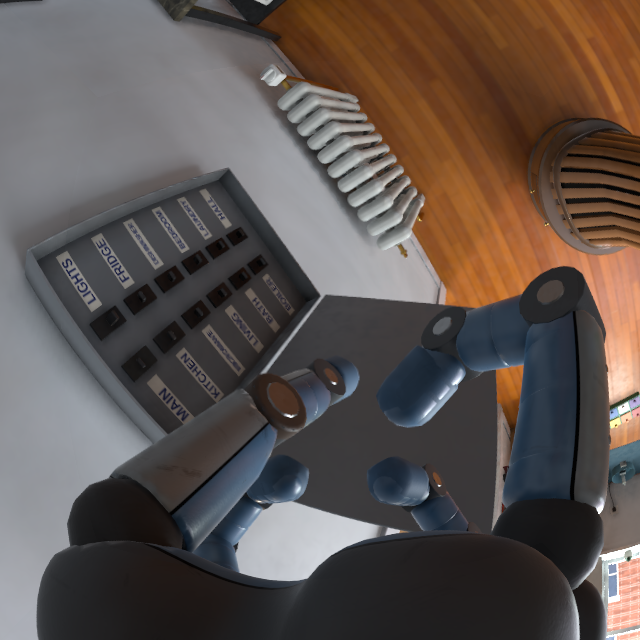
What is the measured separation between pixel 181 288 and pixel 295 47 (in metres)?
1.585

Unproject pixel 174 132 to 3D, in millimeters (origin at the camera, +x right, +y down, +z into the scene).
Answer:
(-332, -427, 616)

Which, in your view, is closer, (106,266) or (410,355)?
(410,355)

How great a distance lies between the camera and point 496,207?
140.0cm

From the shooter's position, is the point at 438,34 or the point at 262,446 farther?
the point at 438,34

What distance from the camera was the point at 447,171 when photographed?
140.7 centimetres

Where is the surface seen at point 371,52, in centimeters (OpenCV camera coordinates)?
(24.7, -128.3, 120.1)

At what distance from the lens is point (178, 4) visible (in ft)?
2.270

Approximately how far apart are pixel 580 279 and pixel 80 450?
0.478 metres

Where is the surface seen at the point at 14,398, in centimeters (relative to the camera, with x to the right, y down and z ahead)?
(-37.0, 9.5, 26.9)

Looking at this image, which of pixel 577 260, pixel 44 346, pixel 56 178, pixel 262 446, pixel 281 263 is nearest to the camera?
pixel 262 446

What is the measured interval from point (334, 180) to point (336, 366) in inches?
44.91

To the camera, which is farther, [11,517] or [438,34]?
[438,34]

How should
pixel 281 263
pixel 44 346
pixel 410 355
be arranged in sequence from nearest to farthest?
pixel 410 355 → pixel 44 346 → pixel 281 263

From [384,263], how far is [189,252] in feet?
2.752

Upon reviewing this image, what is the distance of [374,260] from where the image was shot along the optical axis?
1152 mm

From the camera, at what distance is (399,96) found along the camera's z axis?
1287 millimetres

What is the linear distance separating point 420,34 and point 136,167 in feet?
4.681

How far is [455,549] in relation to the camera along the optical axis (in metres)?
0.027

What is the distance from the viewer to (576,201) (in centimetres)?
94.7

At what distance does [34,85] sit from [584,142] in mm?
1619

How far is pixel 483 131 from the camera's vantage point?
123.0 cm

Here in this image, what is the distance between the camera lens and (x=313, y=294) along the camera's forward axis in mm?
704
